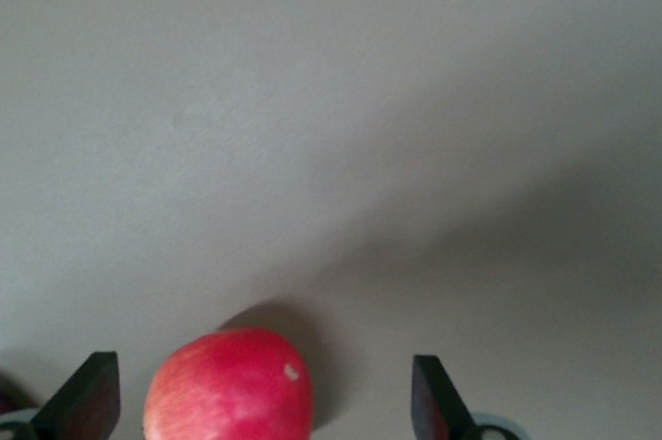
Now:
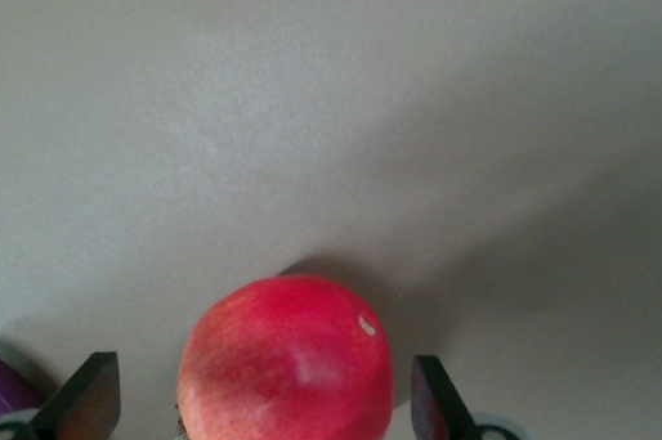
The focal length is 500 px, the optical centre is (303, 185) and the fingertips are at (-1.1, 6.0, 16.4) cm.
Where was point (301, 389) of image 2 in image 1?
[236, 424]
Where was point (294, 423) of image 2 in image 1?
out of view
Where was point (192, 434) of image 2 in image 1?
out of view
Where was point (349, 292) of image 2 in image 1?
[280, 344]
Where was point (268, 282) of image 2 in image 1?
[215, 337]
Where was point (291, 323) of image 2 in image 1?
[232, 373]
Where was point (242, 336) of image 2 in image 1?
[194, 382]
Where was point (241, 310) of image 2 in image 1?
[194, 362]
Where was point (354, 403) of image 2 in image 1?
[277, 433]
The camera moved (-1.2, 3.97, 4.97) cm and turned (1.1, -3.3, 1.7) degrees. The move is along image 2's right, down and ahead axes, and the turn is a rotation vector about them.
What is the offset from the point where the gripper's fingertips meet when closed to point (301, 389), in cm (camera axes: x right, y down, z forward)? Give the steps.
Same point in image 1: (236, 424)
Lens distortion: small
With the camera's turn undone = (236, 424) rotated by (-1.1, 3.3, -1.7) degrees = (272, 436)
Shift in y = 436 - 389 = 47 px
Pixels from centre = 436 - 185 = 251 px
Depth = (focal length * move down - pixels from centre * move ahead) / shift = (500 * 3.97 - 251 * 4.97) / 47 = (1985 - 1247.47) / 47 = 737.53 / 47 = 15.7 cm
Right of the camera = (x - centre x) * depth / focal length = (301 - 303) * 15.7 / 500 = -0.1 cm
Down from the camera = (y - centre y) * depth / focal length = (389 - 185) * 15.7 / 500 = 6.4 cm
Offset = (right, down, depth) - fingertips = (-0.1, 6.4, 15.7) - (-1.1, 6.0, 16.4) = (1.0, 0.4, -0.7) cm
Between the fingers? yes
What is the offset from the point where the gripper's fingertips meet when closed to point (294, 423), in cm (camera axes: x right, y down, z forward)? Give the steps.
Same point in image 1: out of view, so can't triangulate
Depth: about 15.1 cm
Right of the camera = (x - centre x) * depth / focal length = (294 - 303) * 15.1 / 500 = -0.3 cm
Down from the camera = (y - centre y) * depth / focal length = (423 - 185) * 15.1 / 500 = 7.2 cm
Offset = (right, down, depth) - fingertips = (-0.3, 7.2, 15.1) - (-1.1, 6.0, 16.4) = (0.8, 1.2, -1.3) cm
Between the fingers? maybe
